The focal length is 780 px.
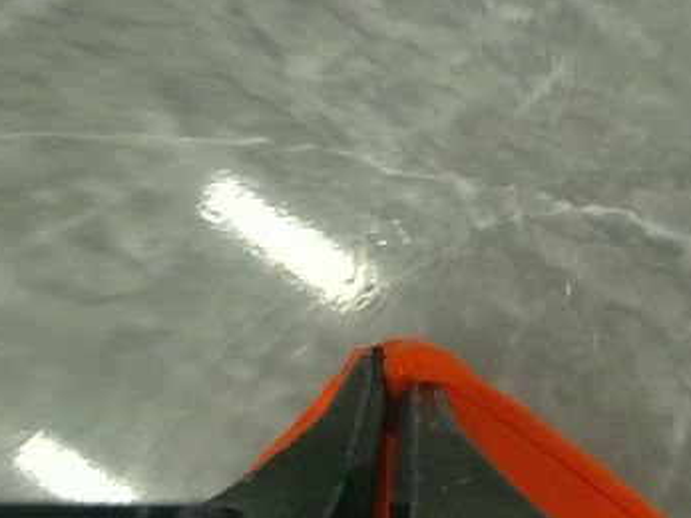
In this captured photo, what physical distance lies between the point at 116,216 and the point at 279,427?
0.303 feet

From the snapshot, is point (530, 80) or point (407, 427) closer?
point (407, 427)

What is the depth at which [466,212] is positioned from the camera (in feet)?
0.903

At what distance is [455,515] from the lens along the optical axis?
0.251ft

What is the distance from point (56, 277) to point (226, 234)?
2.34 inches

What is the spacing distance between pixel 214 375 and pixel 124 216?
6.3 centimetres

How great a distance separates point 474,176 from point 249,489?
20.5 cm

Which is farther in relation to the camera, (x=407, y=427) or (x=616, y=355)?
(x=616, y=355)

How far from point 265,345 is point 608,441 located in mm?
125

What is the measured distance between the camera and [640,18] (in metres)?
0.279

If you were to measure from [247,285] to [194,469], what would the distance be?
2.57 inches

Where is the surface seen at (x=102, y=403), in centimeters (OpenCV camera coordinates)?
(-8.2, 5.0, 27.5)

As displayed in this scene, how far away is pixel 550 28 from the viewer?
280mm

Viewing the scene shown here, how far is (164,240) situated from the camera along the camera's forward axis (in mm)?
278

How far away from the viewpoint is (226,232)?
0.912 ft

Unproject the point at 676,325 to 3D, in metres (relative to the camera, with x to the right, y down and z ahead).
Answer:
(0.119, 0.024, 0.269)

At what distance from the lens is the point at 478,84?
27.9 cm

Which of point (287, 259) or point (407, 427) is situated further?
point (287, 259)

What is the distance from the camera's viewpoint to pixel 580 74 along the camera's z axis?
0.278 metres

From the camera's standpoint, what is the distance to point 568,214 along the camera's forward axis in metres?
0.274

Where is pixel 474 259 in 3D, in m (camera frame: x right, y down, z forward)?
(0.046, 0.000, 0.274)
